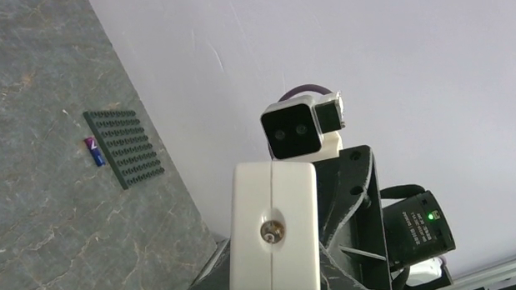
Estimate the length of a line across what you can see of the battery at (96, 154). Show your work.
True size: about 4.4 cm
Edge pixels: (88, 138), (102, 165)
Apparent size = sqrt((102 - 88)^2 + (165 - 138)^2) = 30 px
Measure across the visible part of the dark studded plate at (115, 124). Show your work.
True size: about 12.3 cm
Edge pixels: (108, 111), (143, 180)
Apparent size = sqrt((143 - 108)^2 + (180 - 111)^2) = 77 px
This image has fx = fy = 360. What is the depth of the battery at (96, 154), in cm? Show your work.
Distance from the camera = focal length * true size / apparent size = 360 * 4.4 / 30 = 52.8 cm
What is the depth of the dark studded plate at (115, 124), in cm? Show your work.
Distance from the camera = focal length * true size / apparent size = 360 * 12.3 / 77 = 57.5 cm
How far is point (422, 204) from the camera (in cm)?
29.8
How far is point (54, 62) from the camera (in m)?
0.512
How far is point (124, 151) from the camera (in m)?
0.578
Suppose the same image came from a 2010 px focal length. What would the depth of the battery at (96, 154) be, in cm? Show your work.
Distance from the camera = focal length * true size / apparent size = 2010 * 4.4 / 30 = 294.8 cm
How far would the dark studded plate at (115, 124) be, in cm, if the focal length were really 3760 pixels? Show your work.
Distance from the camera = focal length * true size / apparent size = 3760 * 12.3 / 77 = 600.6 cm
